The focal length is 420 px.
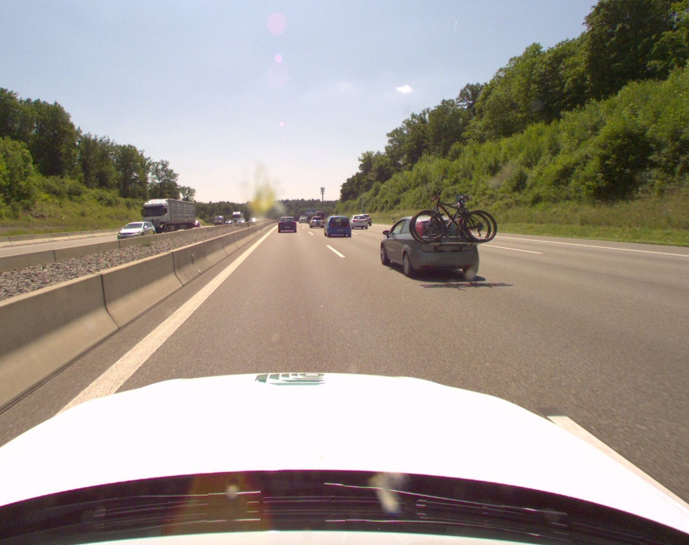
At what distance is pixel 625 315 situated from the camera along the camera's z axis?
676 centimetres

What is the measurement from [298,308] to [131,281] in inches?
107

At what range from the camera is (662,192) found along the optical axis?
27.3m

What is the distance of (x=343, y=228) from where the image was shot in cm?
2768

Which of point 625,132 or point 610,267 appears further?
point 625,132

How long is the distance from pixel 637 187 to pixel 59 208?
68.1m

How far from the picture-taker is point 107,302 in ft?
17.9

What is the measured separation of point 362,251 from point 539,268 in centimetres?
714

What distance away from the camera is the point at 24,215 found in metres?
45.2

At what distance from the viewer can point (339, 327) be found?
5.89 meters

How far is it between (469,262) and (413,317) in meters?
3.14

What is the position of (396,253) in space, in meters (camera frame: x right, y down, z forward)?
(1.29, -0.55, 11.67)

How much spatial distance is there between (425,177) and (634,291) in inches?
2698

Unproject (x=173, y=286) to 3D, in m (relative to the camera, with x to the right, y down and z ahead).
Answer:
(-3.53, 0.30, 8.35)

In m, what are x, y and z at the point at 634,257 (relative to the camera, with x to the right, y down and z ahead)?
(8.89, -0.59, 14.88)

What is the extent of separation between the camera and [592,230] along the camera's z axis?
93.7ft

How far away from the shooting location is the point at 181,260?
9510mm

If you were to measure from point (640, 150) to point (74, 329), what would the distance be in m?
34.0

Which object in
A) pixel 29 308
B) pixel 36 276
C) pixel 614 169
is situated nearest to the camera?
pixel 29 308

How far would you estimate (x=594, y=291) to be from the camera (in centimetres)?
876

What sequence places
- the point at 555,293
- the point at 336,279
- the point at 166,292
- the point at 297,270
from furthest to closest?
the point at 297,270, the point at 336,279, the point at 555,293, the point at 166,292

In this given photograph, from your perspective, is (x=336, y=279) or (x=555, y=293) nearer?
(x=555, y=293)

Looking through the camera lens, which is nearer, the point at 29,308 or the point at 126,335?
the point at 29,308
